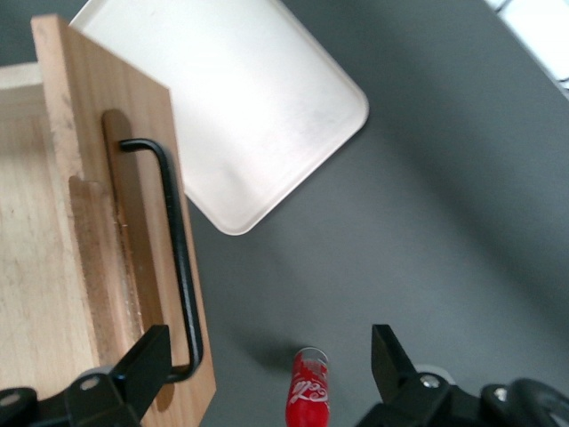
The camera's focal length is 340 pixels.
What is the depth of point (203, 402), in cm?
29.4
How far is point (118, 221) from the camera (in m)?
0.183
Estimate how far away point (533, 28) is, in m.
0.430
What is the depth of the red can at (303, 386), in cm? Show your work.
Actual size: about 4.9 cm
Endpoints: (290, 386), (328, 386)
Size in the image = 328 - 290 = 38 px
Depth = focal length * actual size / size in the image = 340 * 4.9 / 38 = 43.8 cm
